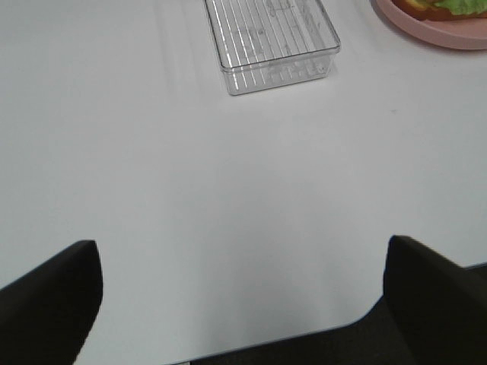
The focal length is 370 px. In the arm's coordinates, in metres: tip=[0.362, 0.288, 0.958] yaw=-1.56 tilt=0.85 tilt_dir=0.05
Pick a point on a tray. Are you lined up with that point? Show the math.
Tray: pixel (275, 43)
Going straight down, the gripper lands at: (244, 326)
Gap right in the image ≈ 0.037 m
Gap up in the image ≈ 0.333 m
Image right, in the arm's axes = (cos(yaw), sin(yaw)) = (cos(-1.56), sin(-1.56)) = (0.011, -1.000)
Image up, in the arm's axes = (-sin(yaw), cos(yaw)) = (1.000, 0.011)
Move = gap right × image right + gap up × image up = 0.037 × (0.011, -1.000) + 0.333 × (1.000, 0.011) = (0.333, -0.033) m
New position = tip + move = (0.362, 0.288) + (0.333, -0.033) = (0.695, 0.255) m
Distance to move = √(0.333² + (-0.033)²) = 0.335 m
Lined up (within 0.02 m)? 0.335 ≥ 0.02, so no
